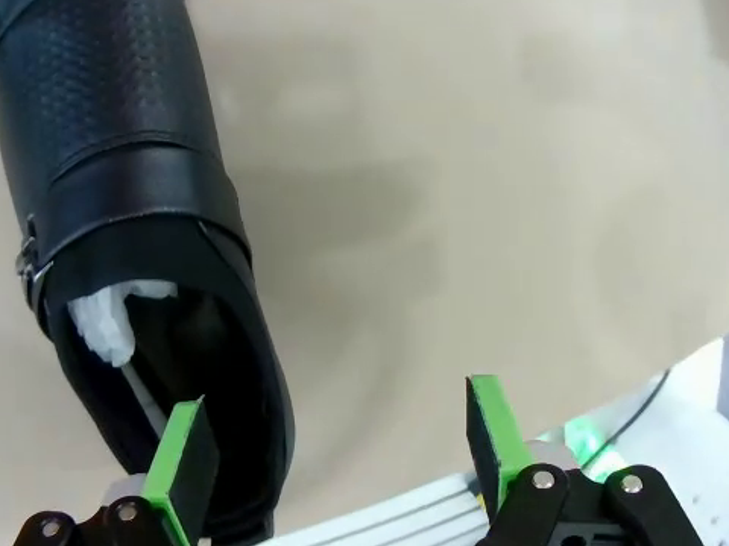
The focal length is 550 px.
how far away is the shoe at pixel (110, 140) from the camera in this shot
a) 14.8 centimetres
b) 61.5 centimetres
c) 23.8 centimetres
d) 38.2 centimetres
a
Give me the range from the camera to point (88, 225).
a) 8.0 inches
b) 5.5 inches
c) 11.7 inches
b
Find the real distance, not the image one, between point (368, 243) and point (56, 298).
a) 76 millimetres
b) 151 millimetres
b
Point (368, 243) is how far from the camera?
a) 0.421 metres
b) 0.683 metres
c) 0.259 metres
c
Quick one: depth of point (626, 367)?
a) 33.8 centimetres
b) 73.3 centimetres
a
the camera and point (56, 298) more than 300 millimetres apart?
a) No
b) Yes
a
